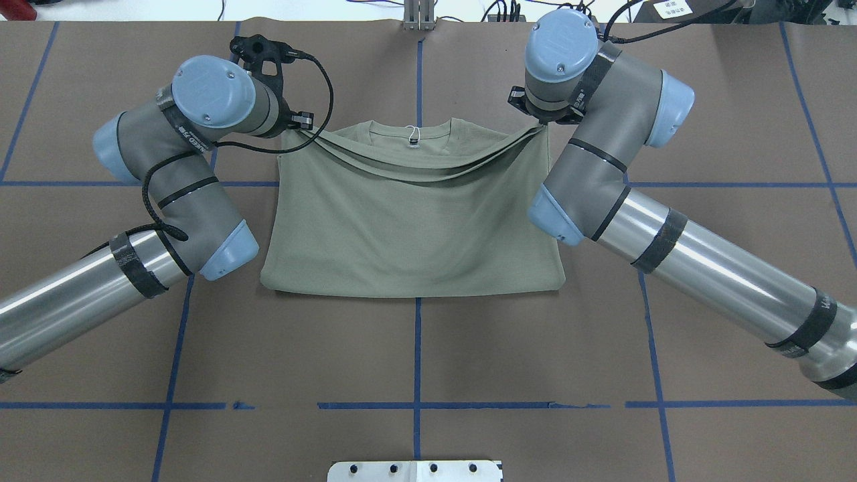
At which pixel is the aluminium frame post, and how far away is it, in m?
(418, 15), 0.990 m
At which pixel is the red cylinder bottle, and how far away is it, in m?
(13, 10), 1.118 m
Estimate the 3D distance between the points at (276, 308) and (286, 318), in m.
0.027
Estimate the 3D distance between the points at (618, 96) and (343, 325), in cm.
54.8
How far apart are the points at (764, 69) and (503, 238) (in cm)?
70.2
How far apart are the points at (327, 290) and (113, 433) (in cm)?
39.4
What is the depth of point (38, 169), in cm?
89.6
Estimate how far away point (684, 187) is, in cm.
90.0
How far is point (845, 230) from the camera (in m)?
0.870
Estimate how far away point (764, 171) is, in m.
0.918
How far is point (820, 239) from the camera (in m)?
0.864
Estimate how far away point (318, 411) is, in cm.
75.6
